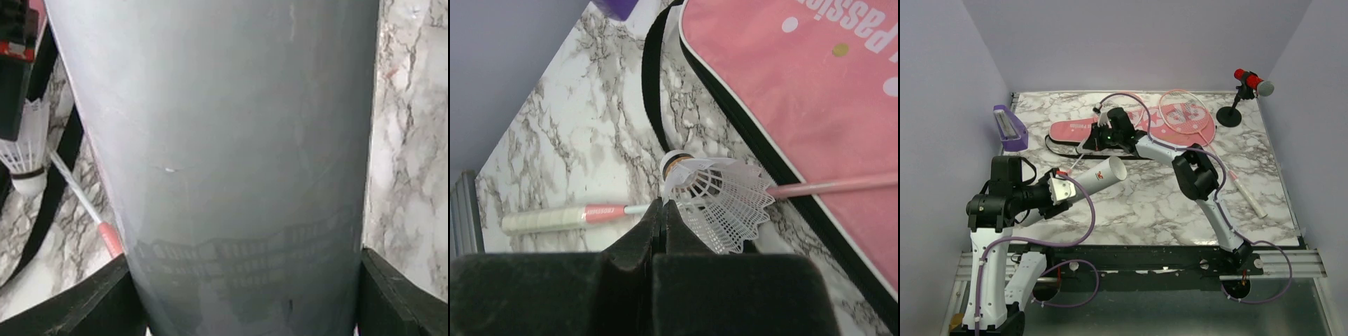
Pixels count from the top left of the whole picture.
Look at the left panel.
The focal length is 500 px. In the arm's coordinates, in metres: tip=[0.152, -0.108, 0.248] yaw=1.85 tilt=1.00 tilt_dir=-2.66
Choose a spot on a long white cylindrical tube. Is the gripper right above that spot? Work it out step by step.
Long white cylindrical tube: at (247, 116)
Where the gripper would land: (254, 261)
Gap right in the picture ≈ 0.023 m
Gap up in the picture ≈ 0.027 m
Picture right, in the arm's axes = (cos(yaw), sin(yaw)) = (cos(1.85), sin(1.85)) = (-0.276, 0.961)
Picture up, in the arm's axes = (-sin(yaw), cos(yaw)) = (-0.961, -0.276)
Move = gap right × picture right + gap up × picture up = 0.023 × (-0.276, 0.961) + 0.027 × (-0.961, -0.276) = (-0.032, 0.015) m
New position = tip + move = (0.152, -0.108) + (-0.032, 0.015) = (0.120, -0.093) m
Distance to move = √((-0.032)² + 0.015²) = 0.035 m
Lined up (within 0.02 m)? 0.035 ≥ 0.02, so no
